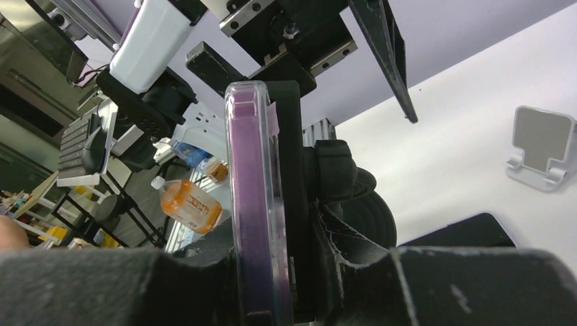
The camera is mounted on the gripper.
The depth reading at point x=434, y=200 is 485 mm.
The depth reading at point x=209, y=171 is 956 mm.
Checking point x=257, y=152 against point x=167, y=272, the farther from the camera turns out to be point x=257, y=152.
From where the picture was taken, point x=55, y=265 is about 34 mm away.
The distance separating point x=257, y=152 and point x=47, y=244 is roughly 3826 mm.
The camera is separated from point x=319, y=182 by 118 mm.
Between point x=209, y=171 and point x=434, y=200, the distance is 684 mm.
